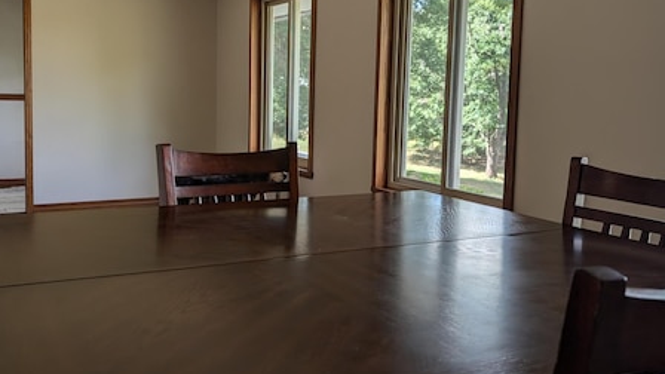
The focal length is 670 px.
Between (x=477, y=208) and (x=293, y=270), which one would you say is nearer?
(x=293, y=270)

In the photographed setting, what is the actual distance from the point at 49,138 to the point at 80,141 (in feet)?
0.86

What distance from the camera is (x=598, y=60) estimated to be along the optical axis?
2747 millimetres

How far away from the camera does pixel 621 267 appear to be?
4.47 feet

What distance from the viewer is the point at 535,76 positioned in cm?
306

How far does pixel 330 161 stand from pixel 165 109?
2426 millimetres

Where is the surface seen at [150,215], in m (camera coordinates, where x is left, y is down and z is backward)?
(0.49, 0.08, -1.80)

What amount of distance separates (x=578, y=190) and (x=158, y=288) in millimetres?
1201

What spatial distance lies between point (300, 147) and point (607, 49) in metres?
3.01

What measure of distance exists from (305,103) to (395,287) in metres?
4.16

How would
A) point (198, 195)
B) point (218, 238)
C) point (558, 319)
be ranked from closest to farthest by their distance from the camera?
point (558, 319), point (218, 238), point (198, 195)

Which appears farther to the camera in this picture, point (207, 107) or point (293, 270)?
point (207, 107)

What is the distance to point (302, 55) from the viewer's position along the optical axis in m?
5.31

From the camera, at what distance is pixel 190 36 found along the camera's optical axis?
641 centimetres

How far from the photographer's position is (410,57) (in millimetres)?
4045

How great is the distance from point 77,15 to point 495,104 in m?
4.12

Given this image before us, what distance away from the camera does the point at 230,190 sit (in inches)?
83.3

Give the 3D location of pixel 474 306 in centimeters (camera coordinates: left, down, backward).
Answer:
(-23, 19, -109)

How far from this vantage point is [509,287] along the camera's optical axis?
3.96 feet

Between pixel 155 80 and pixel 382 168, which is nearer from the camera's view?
pixel 382 168

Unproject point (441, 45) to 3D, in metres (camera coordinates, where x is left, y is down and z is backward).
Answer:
(-0.61, -0.80, -3.77)

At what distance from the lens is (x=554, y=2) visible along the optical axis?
2.93 metres

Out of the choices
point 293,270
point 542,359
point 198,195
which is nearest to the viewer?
point 542,359
